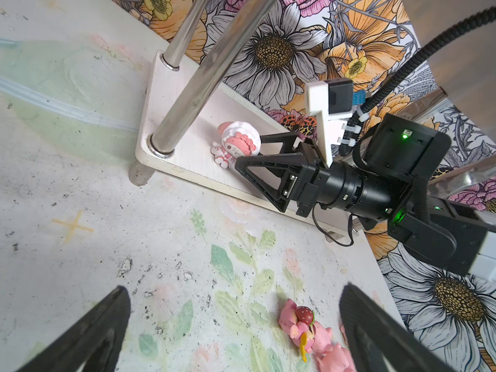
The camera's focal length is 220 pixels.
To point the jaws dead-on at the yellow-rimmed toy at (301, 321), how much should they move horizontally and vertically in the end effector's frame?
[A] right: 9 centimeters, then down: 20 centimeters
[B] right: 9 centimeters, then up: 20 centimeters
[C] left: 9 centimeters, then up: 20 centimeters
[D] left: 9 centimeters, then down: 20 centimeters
A
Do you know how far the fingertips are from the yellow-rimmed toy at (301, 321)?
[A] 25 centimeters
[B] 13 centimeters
A
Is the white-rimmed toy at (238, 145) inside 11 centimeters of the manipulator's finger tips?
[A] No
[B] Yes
A
